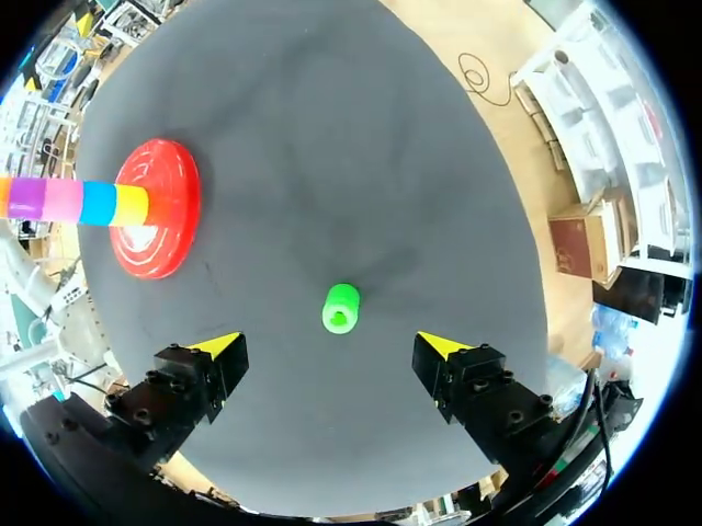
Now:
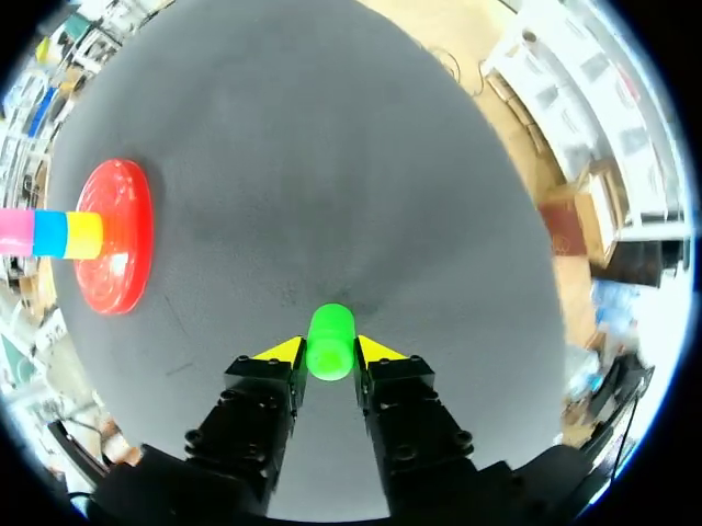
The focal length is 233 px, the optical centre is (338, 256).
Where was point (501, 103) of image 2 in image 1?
[526, 116]
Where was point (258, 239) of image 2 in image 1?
[295, 227]
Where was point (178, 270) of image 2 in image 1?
[219, 244]
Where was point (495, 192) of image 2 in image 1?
[491, 213]
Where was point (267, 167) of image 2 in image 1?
[307, 169]
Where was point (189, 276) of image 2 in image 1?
[229, 250]
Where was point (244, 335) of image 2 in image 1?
[271, 303]
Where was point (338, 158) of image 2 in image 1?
[366, 171]
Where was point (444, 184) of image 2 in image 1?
[449, 203]
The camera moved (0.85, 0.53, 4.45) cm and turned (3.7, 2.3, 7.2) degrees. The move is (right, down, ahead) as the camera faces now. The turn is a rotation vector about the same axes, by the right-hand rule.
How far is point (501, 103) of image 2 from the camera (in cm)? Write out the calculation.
Match in image 1: (526, 116)
Lens distortion: too large to triangulate
Depth: about 81.4 cm
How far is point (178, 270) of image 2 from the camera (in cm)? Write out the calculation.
Match in image 1: (219, 244)
Lens distortion: too large to triangulate
Depth: about 16.5 cm
